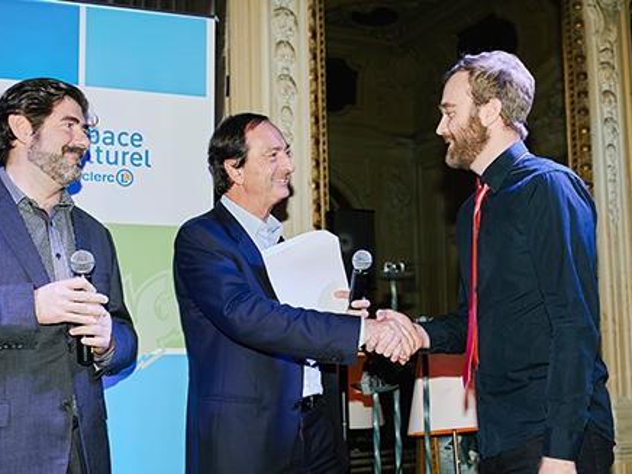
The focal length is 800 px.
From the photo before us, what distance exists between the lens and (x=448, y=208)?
33.5 feet

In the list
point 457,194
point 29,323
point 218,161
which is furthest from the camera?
point 457,194

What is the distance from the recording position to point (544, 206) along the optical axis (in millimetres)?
2017

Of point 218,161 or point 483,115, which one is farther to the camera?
point 218,161

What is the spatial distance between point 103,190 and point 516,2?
22.5 feet

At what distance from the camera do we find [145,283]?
306 cm

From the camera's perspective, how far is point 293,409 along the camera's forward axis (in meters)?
2.44

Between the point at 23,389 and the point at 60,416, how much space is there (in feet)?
0.40

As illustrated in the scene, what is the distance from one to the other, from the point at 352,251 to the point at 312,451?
1.65 metres

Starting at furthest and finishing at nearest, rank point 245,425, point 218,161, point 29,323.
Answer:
point 218,161, point 245,425, point 29,323

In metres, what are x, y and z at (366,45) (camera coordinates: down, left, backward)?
(-2.44, -0.64, -10.20)

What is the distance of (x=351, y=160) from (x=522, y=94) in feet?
27.0

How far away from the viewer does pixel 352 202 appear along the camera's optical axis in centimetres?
1059

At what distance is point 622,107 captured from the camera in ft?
16.3

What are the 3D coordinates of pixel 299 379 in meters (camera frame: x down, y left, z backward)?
(0.45, 0.05, -2.51)

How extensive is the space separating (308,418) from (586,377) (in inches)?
37.0

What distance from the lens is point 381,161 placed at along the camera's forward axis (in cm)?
1067

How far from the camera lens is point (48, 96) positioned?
98.5 inches

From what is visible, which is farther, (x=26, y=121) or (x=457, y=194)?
(x=457, y=194)

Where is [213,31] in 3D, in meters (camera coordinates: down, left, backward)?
(-0.86, 0.43, -3.33)

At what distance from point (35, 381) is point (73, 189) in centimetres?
103

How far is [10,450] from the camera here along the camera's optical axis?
2044mm

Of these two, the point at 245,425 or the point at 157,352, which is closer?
the point at 245,425
